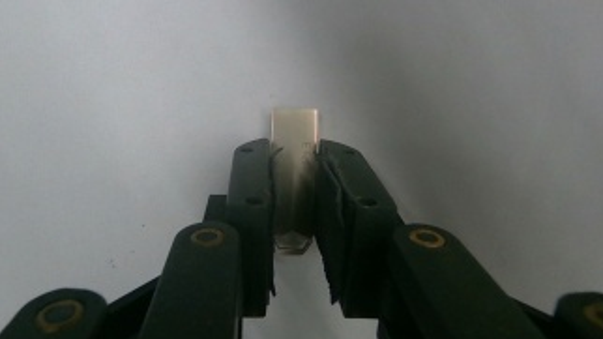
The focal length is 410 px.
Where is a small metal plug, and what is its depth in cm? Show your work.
Pixel: (294, 160)
Edge pixels: (294, 109), (294, 253)
Apparent span = 253 − 109 = 144 px
Real span ≈ 3.6 cm
Depth = focal length × real span / apparent span = 410 × 3.6 / 144 = 10.2 cm
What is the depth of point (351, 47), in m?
0.113
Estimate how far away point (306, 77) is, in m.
0.113
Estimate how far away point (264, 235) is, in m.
0.075
